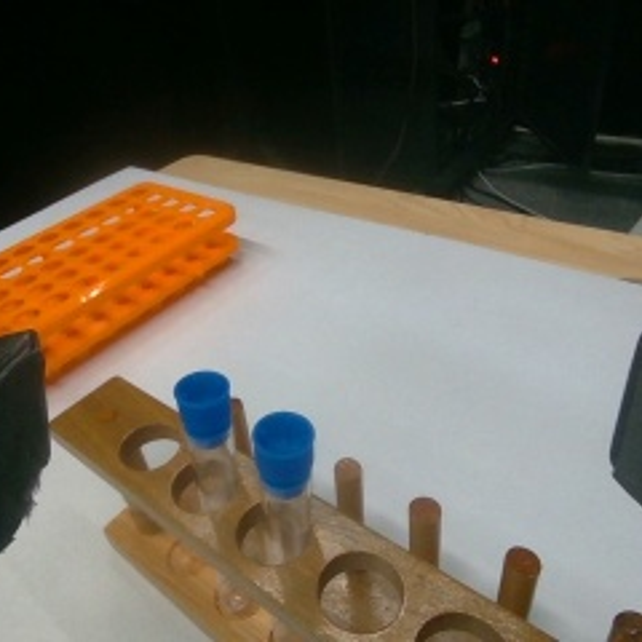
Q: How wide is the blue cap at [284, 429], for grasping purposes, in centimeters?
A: Roughly 1.4 cm.
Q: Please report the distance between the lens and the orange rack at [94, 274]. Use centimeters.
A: Roughly 40.0 cm.
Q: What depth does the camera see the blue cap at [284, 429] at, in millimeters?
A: Roughly 153 mm.
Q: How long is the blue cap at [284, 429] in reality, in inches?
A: Roughly 0.8 in.
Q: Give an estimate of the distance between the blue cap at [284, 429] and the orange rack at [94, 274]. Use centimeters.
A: Roughly 28.2 cm.
